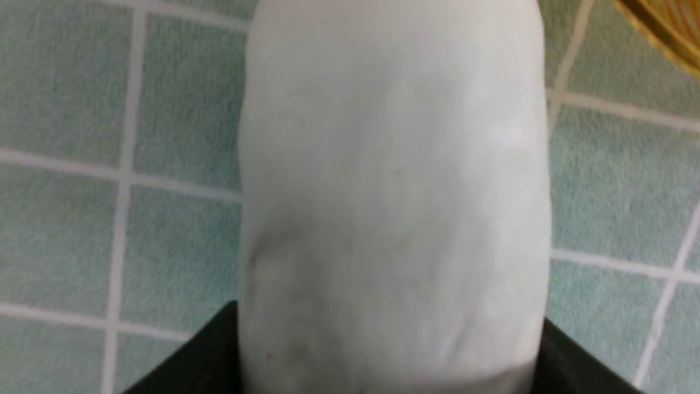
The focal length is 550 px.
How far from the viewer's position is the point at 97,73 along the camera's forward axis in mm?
123

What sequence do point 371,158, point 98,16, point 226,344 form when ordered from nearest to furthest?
point 371,158 < point 226,344 < point 98,16

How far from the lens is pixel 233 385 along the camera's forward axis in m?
0.099

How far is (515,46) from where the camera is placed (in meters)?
0.077

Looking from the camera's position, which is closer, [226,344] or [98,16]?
[226,344]

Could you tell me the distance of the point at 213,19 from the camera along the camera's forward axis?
121 millimetres

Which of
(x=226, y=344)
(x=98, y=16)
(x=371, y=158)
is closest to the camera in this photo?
(x=371, y=158)

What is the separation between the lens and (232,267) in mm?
136

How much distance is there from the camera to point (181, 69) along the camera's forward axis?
0.123 m

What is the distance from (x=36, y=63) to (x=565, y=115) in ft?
0.395

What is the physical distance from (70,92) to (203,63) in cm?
3.0

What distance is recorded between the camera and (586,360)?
3.59 inches

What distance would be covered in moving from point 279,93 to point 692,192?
0.381 feet

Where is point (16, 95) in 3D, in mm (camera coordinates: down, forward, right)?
(-22, 123, -73)

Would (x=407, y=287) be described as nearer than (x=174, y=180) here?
Yes

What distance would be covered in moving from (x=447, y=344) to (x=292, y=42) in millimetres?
48

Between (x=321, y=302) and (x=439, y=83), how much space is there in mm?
34

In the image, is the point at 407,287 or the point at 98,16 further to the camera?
the point at 98,16

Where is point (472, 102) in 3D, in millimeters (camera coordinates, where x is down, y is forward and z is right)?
(-13, 73, 17)

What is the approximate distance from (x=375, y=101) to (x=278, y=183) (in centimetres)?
1.8

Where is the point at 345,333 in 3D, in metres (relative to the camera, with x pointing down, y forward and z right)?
(0.019, 0.075, -0.001)

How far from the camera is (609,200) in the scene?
0.452 feet

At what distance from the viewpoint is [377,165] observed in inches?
2.89
